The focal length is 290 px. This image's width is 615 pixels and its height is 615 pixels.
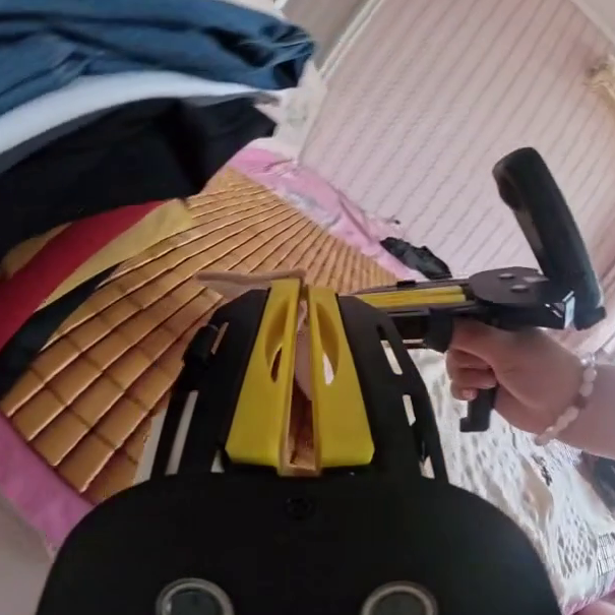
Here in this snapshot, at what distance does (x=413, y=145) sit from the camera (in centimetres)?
168.9

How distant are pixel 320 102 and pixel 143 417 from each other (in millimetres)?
2091

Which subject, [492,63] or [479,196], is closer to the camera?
[492,63]

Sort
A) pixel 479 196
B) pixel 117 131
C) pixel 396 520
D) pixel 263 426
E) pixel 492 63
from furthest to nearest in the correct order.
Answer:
1. pixel 479 196
2. pixel 492 63
3. pixel 117 131
4. pixel 263 426
5. pixel 396 520

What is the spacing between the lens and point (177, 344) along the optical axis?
302mm

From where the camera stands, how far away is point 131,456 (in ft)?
0.628

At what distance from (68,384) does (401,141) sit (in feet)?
6.905

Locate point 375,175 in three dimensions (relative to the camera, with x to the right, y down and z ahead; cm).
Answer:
(49.7, -94.7, 189.3)

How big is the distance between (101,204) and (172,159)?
0.231ft

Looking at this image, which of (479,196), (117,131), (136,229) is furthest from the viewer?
(479,196)

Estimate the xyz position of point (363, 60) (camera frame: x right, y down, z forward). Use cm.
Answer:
(37.7, -162.6, 143.4)

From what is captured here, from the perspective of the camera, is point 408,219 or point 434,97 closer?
point 434,97

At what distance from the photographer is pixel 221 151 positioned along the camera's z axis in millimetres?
221

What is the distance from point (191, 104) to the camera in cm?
17.9

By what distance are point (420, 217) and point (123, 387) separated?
216.4 centimetres

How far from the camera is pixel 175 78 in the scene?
0.523ft

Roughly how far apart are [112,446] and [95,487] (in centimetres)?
3.9

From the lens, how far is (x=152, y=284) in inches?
13.06

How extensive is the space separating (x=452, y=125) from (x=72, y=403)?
2185 mm

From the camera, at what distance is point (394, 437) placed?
67 mm

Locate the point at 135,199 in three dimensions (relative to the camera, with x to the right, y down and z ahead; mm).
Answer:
(-134, -81, 188)

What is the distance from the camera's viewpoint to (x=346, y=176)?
195.0 cm
